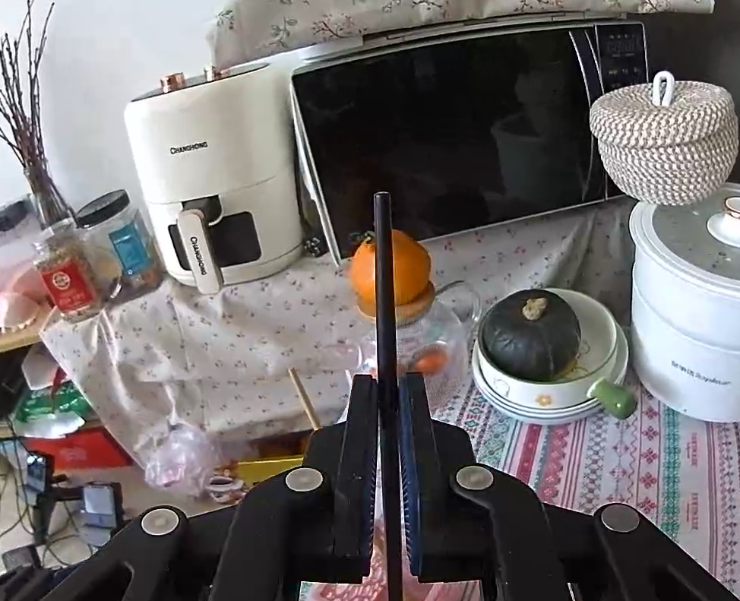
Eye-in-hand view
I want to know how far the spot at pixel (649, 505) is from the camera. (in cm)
34.1
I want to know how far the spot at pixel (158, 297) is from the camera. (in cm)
65.6
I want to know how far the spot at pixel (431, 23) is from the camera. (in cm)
44.7
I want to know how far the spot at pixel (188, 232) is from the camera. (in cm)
54.6
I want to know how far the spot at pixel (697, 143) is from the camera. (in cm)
33.9
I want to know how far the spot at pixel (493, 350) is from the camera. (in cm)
45.0
